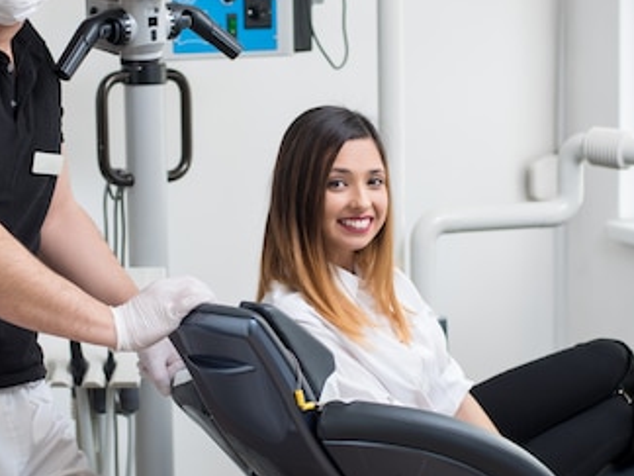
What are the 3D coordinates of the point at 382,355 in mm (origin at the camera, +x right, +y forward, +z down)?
(96, 2183, 172)

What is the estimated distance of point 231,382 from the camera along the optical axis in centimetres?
188

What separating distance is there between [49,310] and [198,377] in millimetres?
210

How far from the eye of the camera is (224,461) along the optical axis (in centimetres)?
344

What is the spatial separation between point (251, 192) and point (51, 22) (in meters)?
0.60

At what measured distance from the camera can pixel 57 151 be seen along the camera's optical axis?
7.08 ft

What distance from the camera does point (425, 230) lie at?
287cm

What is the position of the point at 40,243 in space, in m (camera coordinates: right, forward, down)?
(-0.42, 2.26, 0.01)

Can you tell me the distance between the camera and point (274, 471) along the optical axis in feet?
6.43

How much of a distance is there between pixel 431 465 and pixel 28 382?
0.61 m

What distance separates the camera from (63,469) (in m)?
2.16

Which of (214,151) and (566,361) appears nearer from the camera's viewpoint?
(566,361)

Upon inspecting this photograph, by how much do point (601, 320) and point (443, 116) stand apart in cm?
64

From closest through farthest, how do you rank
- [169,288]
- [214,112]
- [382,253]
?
[169,288] → [382,253] → [214,112]

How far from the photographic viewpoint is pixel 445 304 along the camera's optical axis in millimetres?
3653

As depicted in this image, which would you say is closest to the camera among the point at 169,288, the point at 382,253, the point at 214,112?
the point at 169,288

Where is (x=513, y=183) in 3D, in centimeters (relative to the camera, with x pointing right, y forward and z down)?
(49, 370, -14)

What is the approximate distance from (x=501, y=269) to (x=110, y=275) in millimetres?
1653

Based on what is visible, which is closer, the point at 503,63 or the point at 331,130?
the point at 331,130

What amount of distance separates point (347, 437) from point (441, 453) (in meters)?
0.12

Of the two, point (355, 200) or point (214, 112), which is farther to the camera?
point (214, 112)

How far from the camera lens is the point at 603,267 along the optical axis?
12.0ft

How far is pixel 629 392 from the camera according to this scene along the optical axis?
2665mm
